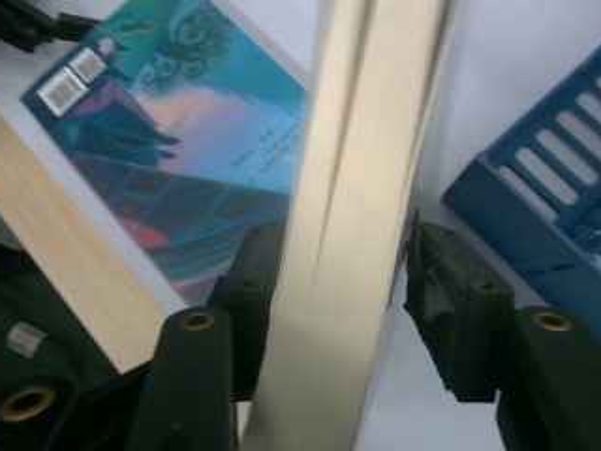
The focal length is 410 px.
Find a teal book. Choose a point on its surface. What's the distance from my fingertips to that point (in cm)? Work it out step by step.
Where the fingertips would meet: pixel (343, 257), depth ≈ 11.2 cm
Teal book: pixel (166, 106), depth ≈ 31.5 cm
Ahead = object depth − fingertip depth = 31.5 − 11.2 = 20.3 cm
Right of the fingertips ≈ -12.1 cm
Down from the fingertips ≈ -10.2 cm
Total distance = √(ahead² + right² + down²) = √(20.3² + (-12.1)² + (-10.2)²) = 25.7 cm
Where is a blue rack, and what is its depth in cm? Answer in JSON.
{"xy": [581, 194], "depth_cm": 31.7}
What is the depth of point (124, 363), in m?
0.34
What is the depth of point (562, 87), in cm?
26.3
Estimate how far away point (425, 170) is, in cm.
33.4
